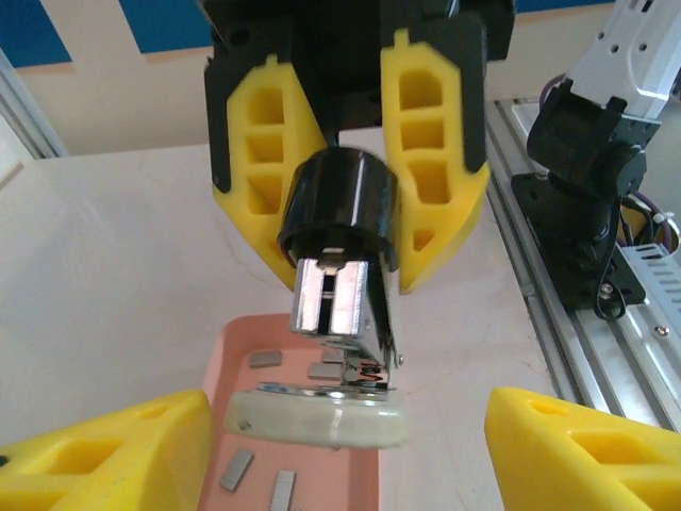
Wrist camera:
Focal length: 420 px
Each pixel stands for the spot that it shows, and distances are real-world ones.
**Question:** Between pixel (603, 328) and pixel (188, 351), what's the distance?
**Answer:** 15 inches

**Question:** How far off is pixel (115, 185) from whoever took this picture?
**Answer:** 24 inches

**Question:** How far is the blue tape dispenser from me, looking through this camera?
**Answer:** can't see any blue tape dispenser

